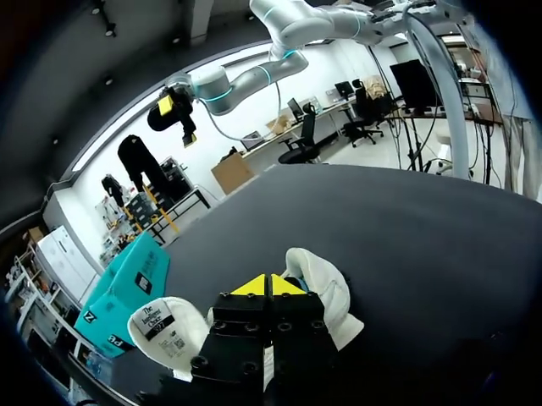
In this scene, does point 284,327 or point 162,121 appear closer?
point 284,327

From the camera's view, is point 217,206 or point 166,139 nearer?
point 217,206

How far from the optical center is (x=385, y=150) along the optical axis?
211.3 cm

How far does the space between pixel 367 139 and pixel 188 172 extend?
3300mm

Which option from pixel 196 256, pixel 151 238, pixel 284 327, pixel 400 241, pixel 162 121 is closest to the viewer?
pixel 284 327

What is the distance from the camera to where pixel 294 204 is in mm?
488

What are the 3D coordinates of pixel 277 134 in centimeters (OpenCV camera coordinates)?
(14.0, -127.1, 291.2)

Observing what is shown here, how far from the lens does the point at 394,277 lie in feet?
0.581

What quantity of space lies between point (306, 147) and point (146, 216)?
264.4 centimetres

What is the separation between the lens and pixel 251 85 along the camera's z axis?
1.705 ft

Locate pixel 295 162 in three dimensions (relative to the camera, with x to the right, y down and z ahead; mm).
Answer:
(349, -604, 2348)

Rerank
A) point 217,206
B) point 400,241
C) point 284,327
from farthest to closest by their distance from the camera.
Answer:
point 217,206 → point 400,241 → point 284,327

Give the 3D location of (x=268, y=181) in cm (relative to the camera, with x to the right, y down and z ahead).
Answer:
(-0.5, -11.7, 79.4)

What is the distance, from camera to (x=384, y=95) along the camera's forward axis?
91.40 inches

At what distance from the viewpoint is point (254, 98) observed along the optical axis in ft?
9.729

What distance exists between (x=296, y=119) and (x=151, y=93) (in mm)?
2683

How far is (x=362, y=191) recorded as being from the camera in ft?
1.206

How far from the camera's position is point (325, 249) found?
0.957 feet

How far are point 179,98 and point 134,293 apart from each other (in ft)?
1.554

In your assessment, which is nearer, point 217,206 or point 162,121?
point 162,121

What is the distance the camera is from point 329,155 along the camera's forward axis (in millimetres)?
3061

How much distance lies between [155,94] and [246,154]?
6.427 feet

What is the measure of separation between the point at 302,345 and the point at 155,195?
292.6cm
